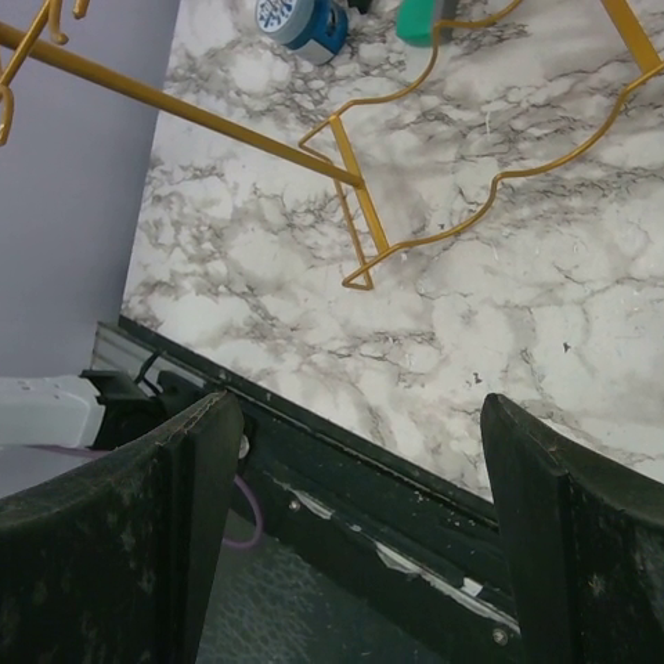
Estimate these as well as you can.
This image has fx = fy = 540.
How deep is the green eraser at 410,31 relative to the fingertips, in the gripper's pointing direction? (in mm) 443 mm
To grab the green eraser at 410,31, do I steer left or right? Right
